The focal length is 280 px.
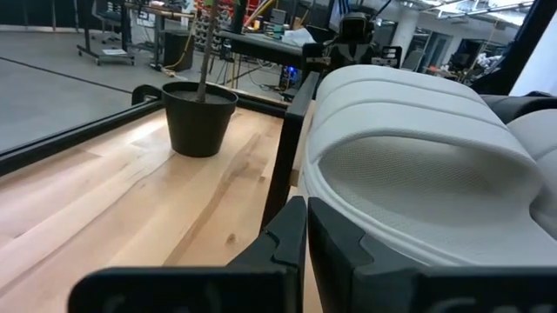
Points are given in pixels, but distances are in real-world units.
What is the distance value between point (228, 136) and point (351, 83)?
503mm

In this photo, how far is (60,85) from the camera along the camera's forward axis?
3020 millimetres

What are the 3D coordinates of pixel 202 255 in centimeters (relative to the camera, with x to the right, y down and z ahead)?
(-9.1, 11.2, 32.6)

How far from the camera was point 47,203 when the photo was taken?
1.126 ft

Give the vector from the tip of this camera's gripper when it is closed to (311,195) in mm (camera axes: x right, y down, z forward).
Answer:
(5, -1, 30)

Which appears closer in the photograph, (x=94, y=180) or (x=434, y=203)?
(x=434, y=203)

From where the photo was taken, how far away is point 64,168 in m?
0.415

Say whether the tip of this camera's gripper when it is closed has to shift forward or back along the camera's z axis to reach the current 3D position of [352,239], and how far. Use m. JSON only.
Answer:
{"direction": "back", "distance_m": 0.039}

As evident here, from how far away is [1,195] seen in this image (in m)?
0.337

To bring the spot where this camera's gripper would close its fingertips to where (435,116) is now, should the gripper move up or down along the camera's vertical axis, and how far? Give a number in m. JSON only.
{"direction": "up", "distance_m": 0.040}

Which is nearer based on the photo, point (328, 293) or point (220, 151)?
point (328, 293)

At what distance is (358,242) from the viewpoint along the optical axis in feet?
0.225

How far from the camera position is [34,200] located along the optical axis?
34.1 cm

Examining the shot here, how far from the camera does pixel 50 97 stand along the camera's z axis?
2.737 metres

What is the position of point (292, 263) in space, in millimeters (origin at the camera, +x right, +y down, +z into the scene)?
(2, 22, 59)

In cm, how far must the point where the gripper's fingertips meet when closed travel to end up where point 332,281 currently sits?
4.0

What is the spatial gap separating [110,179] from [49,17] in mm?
5948

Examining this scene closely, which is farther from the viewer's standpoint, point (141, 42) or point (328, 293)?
point (141, 42)

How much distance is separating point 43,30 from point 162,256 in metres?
6.162

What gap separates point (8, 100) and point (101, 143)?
2.985 metres

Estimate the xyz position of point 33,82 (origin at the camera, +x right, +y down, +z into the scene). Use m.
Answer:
(-2.634, -0.822, 2.969)

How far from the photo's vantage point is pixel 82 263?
0.280 m

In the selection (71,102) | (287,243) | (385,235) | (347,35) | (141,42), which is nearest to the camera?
(287,243)

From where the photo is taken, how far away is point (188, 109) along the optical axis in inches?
18.62

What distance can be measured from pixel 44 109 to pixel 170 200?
2955mm

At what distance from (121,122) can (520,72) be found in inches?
34.21

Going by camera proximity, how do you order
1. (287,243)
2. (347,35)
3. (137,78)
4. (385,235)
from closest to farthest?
(287,243) → (385,235) → (347,35) → (137,78)
